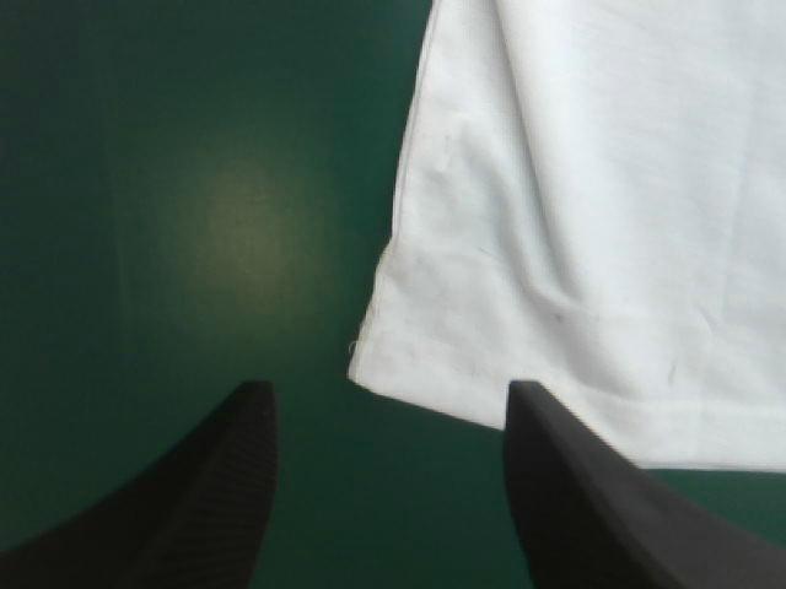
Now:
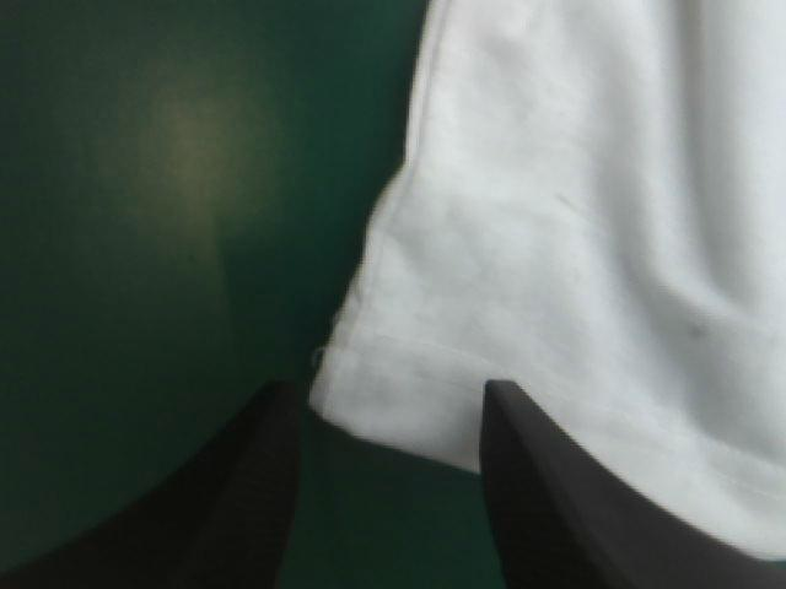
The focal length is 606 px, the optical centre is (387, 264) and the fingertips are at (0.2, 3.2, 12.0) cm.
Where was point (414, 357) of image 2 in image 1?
[406, 344]
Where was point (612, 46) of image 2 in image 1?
[492, 171]
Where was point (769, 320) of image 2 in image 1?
[593, 308]
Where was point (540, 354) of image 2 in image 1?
[479, 339]
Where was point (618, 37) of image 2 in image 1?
[494, 167]
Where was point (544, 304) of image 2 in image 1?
[478, 310]
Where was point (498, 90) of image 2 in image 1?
[436, 196]
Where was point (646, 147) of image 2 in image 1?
[518, 220]
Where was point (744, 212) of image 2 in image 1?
[570, 250]
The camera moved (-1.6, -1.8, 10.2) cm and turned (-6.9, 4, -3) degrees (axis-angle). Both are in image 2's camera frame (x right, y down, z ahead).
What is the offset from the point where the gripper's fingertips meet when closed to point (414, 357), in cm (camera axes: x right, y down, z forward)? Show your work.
Match in image 1: (406, 344)
Lens distortion: small
With the camera's turn undone = (406, 344) rotated by (6.9, -4, 3) degrees = (361, 270)
Parallax in y = 270 - 357 = -87 px
Pixels from centre = 270 - 264 = 6 px
Depth = (focal length * move down - pixels from centre * move ahead) / parallax = (606 * (-1.8) - 6 * 10.2) / (-87) = (-1090.8 - 61.2) / (-87) = -1152 / (-87) = 13.2 cm
Right of the camera = (x - centre x) * depth / focal length = (414 - 387) * 13.2 / 606 = 0.6 cm
Down from the camera = (y - centre y) * depth / focal length = (357 - 264) * 13.2 / 606 = 2.0 cm
From the fingertips = (right, down, depth) - fingertips = (0.6, 2.0, 13.2) - (0.2, 3.2, 12.0) = (0.4, -1.2, 1.2) cm
Is that point where the fingertips would close? no
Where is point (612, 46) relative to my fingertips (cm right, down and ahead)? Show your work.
Match in image 1: (492, 171)
Lens distortion: small
With the camera's turn undone = (492, 171) rotated by (6.9, -4, 3) degrees = (458, 101)
Parallax in x = 458 - 612 = -154 px
Pixels from centre = 458 - 387 = 71 px
Depth = (focal length * move right - pixels from centre * move ahead) / parallax = (606 * (-1.6) - 71 * 10.2) / (-154) = (-969.6 - 724.2) / (-154) = -1693.8 / (-154) = 11.0 cm
Right of the camera = (x - centre x) * depth / focal length = (612 - 387) * 11.0 / 606 = 4.1 cm
Down from the camera = (y - centre y) * depth / focal length = (46 - 264) * 11.0 / 606 = -4.0 cm
From the fingertips = (right, down, depth) - fingertips = (4.1, -4.0, 11.0) - (0.2, 3.2, 12.0) = (3.9, -7.2, -1.0) cm
Is that point where the fingertips would close? no
